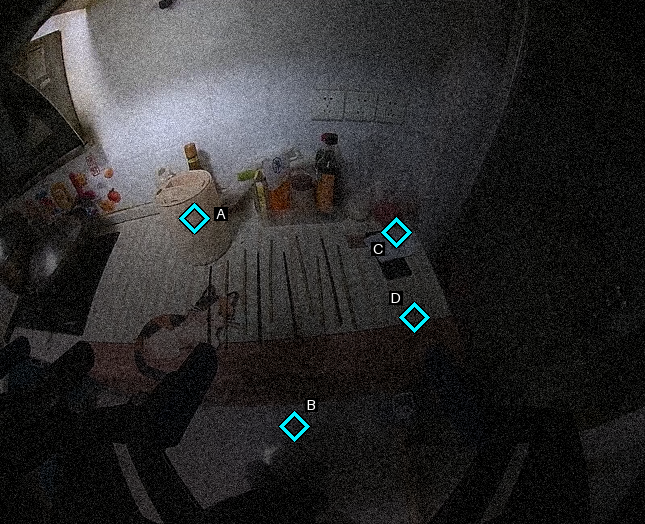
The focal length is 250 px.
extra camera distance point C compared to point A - 20.0cm
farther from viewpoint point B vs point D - Point B
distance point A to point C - 51.2cm
